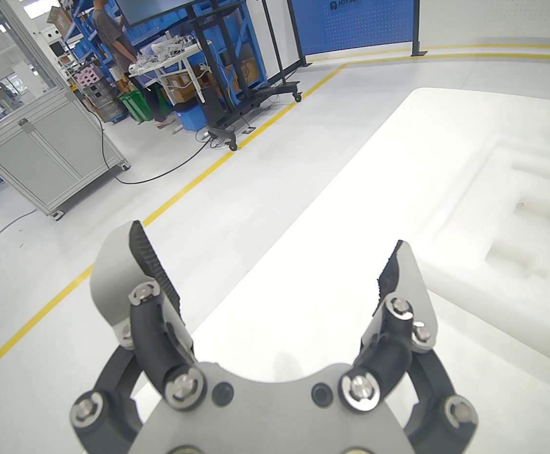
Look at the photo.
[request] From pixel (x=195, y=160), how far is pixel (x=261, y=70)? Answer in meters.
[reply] Straight line: 1.578m.
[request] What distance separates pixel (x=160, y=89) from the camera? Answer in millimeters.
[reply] It's about 3082mm away.
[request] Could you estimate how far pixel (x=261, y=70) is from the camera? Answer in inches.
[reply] Estimated at 111.9in.
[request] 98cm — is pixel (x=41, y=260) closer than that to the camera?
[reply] no
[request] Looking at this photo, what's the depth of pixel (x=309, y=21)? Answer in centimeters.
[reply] Close to 284.0cm.
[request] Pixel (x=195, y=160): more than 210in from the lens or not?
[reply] no
